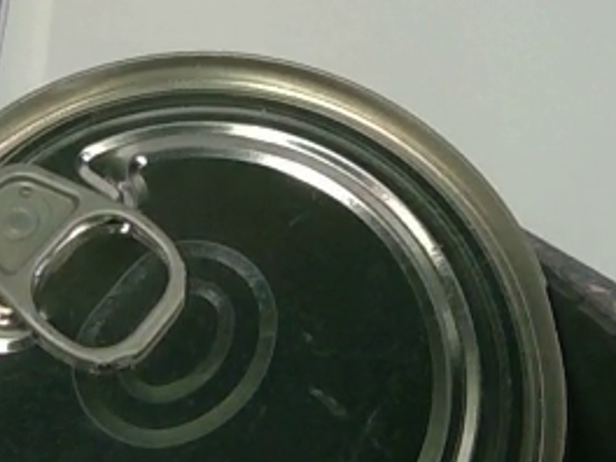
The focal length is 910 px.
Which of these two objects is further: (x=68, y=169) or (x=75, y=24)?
(x=75, y=24)

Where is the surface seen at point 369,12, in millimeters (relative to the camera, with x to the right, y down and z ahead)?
(25, -91, 377)

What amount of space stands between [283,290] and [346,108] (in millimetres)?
25

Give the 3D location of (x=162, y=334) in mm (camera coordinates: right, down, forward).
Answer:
(-18, 12, 111)

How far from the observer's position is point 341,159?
0.121 meters

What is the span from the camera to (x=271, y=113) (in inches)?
4.77

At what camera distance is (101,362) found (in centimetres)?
10.9

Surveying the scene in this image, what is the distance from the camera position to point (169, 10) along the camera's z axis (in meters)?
0.365

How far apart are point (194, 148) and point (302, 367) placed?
0.103 ft

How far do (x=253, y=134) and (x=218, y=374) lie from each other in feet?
0.104

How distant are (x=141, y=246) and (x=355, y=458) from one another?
36 mm

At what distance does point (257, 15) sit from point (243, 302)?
0.273m

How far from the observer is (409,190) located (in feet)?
0.394

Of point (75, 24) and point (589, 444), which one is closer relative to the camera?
point (589, 444)

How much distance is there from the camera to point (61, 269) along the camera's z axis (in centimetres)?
11.3

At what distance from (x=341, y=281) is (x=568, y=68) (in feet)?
0.917

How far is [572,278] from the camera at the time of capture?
0.380 ft

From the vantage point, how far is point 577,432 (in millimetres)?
107

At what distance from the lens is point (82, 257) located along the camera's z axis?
0.374 ft

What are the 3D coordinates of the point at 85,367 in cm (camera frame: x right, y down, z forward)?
(-2.7, 1.6, 10.9)
